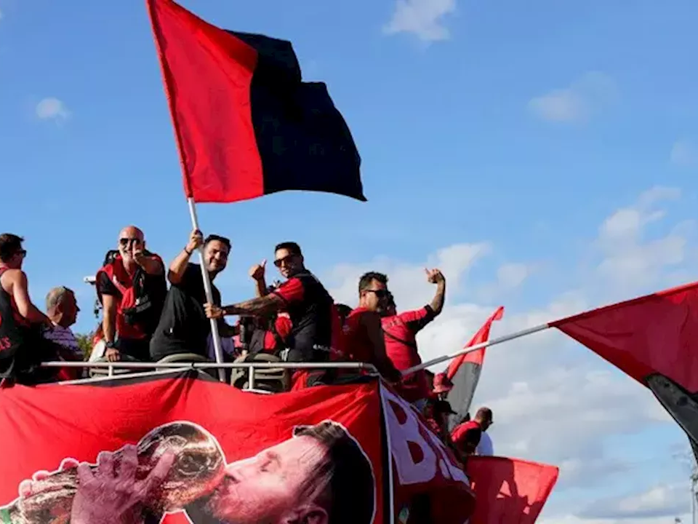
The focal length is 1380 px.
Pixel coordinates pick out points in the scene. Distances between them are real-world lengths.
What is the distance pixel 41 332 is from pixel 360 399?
2882 mm

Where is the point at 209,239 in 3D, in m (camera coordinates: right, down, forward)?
(-1.22, -0.20, 11.97)

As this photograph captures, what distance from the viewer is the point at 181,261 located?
11640 millimetres

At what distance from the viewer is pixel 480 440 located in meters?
16.3

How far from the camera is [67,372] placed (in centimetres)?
1205

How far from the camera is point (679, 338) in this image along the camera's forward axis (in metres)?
13.2

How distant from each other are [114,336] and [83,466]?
1800mm

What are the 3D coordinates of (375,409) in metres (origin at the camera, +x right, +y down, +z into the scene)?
(0.21, 1.18, 11.09)

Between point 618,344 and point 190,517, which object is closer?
point 190,517

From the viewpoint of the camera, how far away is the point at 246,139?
41.8ft

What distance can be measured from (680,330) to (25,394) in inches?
241

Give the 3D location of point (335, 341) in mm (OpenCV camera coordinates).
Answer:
(-115, 682, 11820)

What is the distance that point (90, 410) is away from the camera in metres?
11.3

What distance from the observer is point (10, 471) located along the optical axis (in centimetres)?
1147

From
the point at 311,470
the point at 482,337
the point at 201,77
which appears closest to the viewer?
the point at 311,470

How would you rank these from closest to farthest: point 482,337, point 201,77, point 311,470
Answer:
point 311,470, point 201,77, point 482,337

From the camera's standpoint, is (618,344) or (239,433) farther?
(618,344)

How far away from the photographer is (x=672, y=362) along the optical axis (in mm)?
13043

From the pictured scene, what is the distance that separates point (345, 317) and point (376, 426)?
2.71m

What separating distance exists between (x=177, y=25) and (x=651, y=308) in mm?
5202

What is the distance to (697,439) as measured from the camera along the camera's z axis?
42.3ft

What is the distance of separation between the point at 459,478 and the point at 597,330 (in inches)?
75.3
